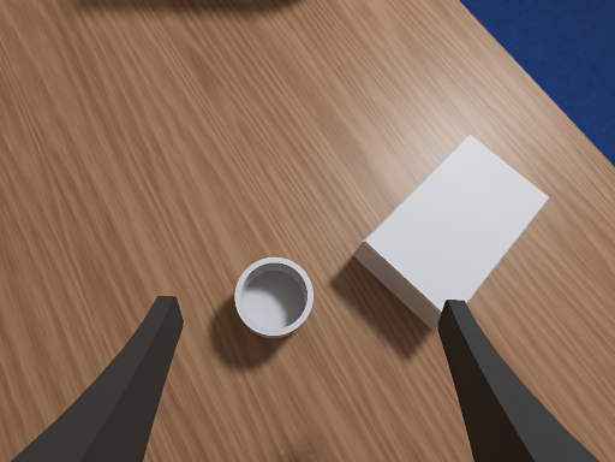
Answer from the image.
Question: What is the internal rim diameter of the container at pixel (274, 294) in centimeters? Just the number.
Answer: 2.7

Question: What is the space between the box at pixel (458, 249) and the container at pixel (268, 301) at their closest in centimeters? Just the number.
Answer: 2.8

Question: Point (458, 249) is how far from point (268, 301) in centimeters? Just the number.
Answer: 8.7

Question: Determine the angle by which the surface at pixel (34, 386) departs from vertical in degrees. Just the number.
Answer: 90

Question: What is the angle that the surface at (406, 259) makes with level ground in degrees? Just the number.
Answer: 0

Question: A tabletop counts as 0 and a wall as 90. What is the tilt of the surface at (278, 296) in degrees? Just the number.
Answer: 0

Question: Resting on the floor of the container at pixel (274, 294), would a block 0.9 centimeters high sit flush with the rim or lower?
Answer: yes

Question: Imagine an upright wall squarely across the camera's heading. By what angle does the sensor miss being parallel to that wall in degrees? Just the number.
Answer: 69

